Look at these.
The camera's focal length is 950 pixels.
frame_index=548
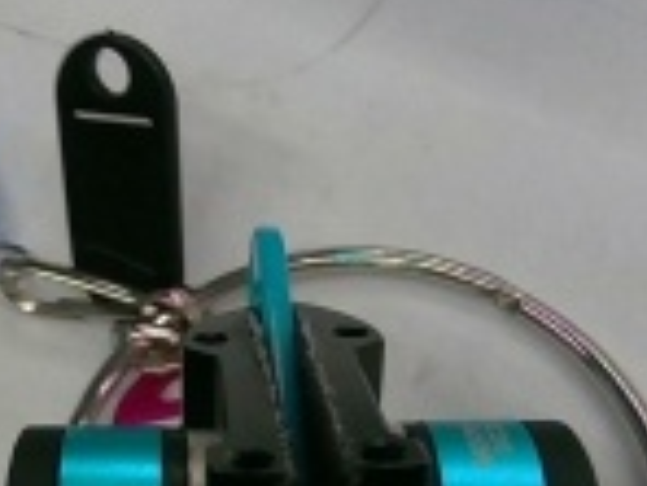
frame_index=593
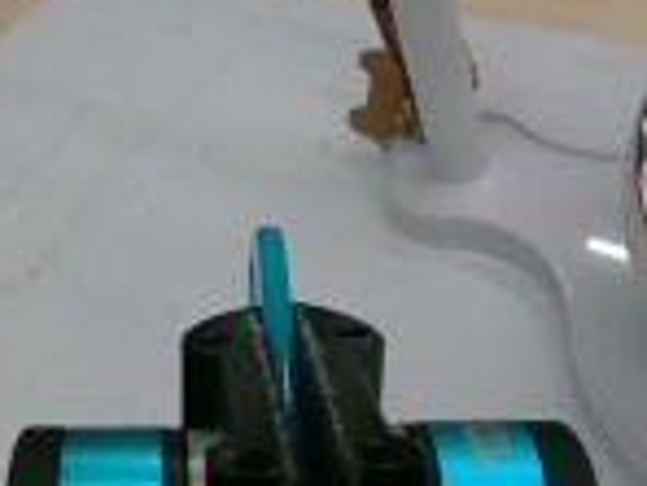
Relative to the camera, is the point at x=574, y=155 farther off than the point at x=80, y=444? yes
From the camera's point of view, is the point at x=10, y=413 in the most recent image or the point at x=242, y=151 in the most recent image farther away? Probably the point at x=242, y=151 in the most recent image.
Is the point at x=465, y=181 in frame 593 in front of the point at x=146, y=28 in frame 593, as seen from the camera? yes
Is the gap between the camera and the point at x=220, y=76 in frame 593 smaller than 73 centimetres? yes
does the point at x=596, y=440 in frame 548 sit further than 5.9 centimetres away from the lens yes
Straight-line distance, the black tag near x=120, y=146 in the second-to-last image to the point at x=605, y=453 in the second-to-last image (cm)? Estimated: 8.2 centimetres.
